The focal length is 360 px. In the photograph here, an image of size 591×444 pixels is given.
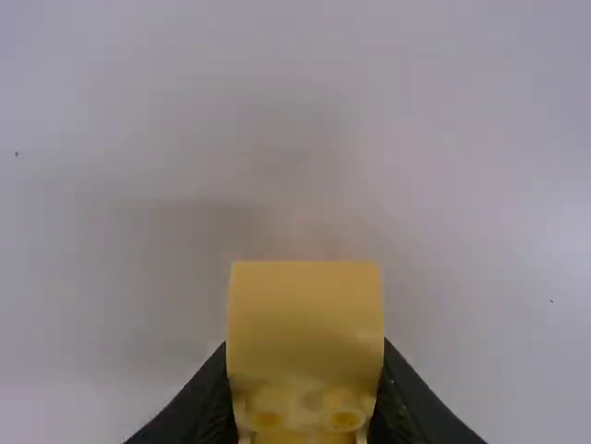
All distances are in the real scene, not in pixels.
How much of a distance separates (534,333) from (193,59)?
5.25 inches

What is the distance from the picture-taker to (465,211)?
10.7 cm

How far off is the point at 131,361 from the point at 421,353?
94mm

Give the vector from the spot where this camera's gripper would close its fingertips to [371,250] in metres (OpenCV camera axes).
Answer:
(0.020, -0.027, 0.014)

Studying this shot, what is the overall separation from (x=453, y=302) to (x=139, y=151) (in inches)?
4.10

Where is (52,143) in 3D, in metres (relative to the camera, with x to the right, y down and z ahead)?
(-0.069, -0.023, 0.098)

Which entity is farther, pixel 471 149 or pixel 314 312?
pixel 471 149

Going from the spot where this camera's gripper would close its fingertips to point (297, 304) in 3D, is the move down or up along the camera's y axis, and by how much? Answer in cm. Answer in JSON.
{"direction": "up", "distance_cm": 1.8}

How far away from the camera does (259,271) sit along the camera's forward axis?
0.259 feet

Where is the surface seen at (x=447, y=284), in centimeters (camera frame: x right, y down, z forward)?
(4.5, 1.8, 11.2)

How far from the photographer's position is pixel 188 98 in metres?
0.097

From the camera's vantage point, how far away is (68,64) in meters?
0.094

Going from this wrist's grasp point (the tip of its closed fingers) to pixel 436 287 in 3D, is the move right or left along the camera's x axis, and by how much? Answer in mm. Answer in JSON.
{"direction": "right", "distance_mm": 41}

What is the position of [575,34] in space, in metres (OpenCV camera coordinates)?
(0.073, -0.051, 0.096)

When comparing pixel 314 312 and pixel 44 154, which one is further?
pixel 44 154

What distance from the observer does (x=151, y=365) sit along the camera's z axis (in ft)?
0.380

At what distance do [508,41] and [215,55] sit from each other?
0.078 meters

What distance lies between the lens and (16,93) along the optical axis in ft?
0.312

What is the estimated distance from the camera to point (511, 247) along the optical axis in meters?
0.110

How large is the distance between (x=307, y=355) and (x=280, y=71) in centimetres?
7.1

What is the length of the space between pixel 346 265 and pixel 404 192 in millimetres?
37

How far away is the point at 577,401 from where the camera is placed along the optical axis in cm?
12.4

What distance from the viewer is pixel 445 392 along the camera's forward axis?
0.122 m

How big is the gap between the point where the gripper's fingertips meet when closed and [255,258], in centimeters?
3.2
